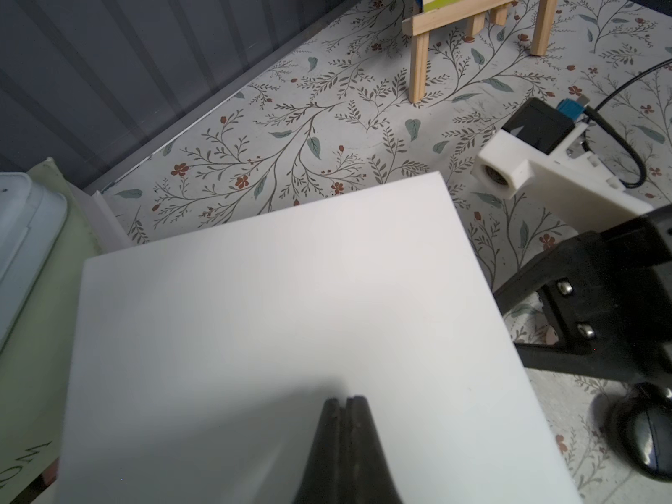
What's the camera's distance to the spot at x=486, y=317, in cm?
about 10.5 centimeters
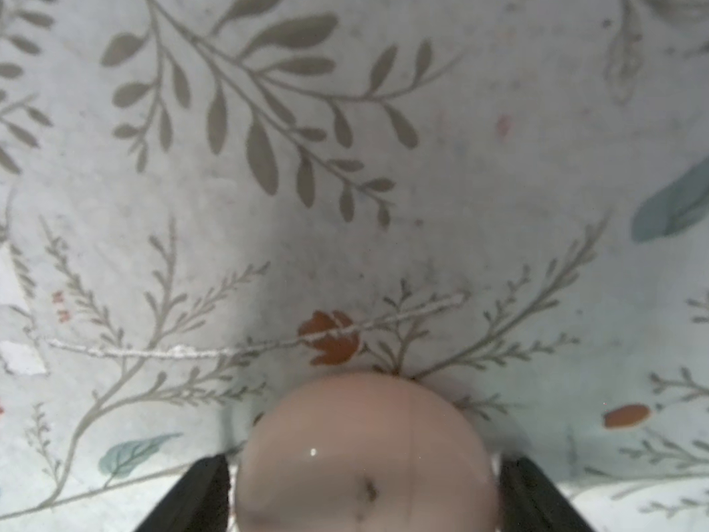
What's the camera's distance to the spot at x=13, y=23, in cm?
about 6.6 centimeters
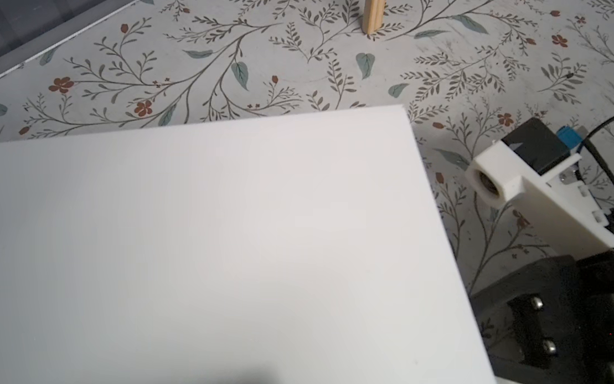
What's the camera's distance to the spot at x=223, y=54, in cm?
about 34.5 centimeters
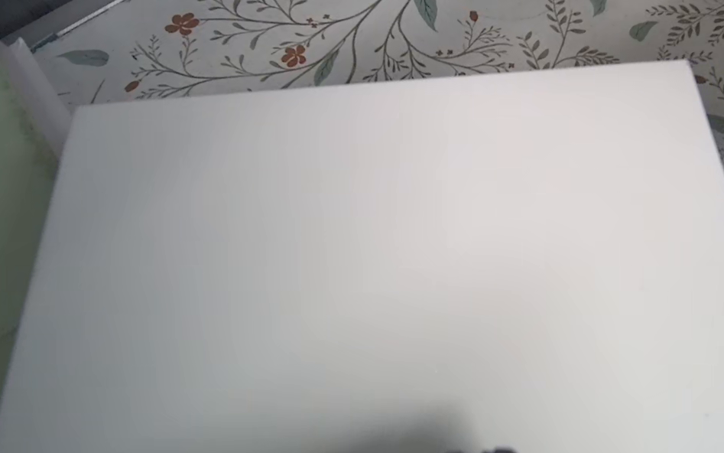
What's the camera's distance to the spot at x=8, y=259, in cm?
about 19.5 centimeters
